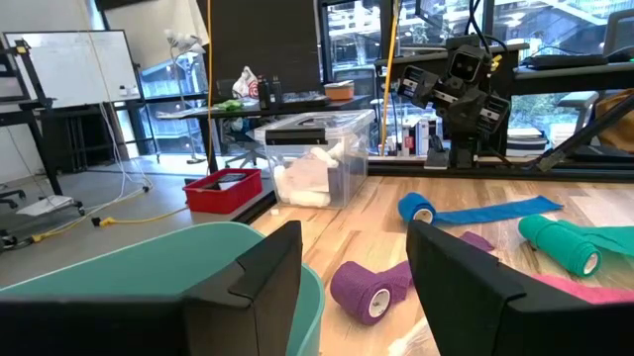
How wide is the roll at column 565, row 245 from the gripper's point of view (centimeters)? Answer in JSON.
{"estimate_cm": 4.0}

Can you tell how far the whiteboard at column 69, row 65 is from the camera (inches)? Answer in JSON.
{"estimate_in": 165.2}

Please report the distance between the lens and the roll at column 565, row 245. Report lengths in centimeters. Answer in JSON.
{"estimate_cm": 37.9}

